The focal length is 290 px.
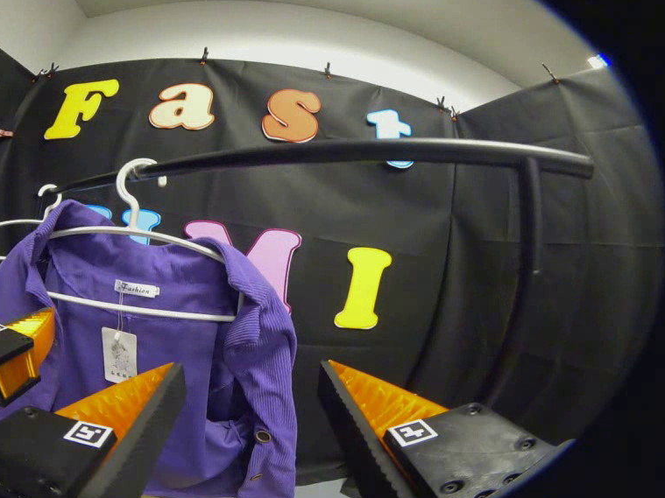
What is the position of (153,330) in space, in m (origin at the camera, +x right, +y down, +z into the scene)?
(-0.201, 0.113, 0.266)

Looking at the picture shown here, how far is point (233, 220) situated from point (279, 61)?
34.49 inches

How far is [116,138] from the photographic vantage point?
65.5 centimetres

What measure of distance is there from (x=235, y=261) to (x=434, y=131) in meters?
1.212

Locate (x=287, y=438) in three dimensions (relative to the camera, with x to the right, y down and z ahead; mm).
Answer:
(-36, 289, 294)

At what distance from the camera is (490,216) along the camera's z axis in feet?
3.200

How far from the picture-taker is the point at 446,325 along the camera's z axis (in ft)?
3.116

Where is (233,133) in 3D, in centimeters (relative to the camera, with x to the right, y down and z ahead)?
(-30.3, -43.5, 80.7)

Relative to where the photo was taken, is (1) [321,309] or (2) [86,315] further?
(1) [321,309]

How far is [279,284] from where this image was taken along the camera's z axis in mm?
797

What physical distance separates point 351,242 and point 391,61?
1.444m

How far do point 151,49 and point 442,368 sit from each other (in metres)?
1.999

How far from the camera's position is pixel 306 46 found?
3.702 feet

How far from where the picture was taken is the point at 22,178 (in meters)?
0.488

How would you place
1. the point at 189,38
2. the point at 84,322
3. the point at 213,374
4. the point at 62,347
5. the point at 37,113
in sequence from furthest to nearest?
the point at 189,38 → the point at 37,113 → the point at 213,374 → the point at 84,322 → the point at 62,347

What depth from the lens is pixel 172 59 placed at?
0.736 m

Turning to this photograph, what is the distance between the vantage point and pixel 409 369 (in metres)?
0.950

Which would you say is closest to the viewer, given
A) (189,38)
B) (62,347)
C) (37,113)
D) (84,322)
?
(62,347)

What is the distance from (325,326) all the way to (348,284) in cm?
16.0

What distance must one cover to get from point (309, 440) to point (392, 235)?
93.6 cm

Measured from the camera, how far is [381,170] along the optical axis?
99.2 cm
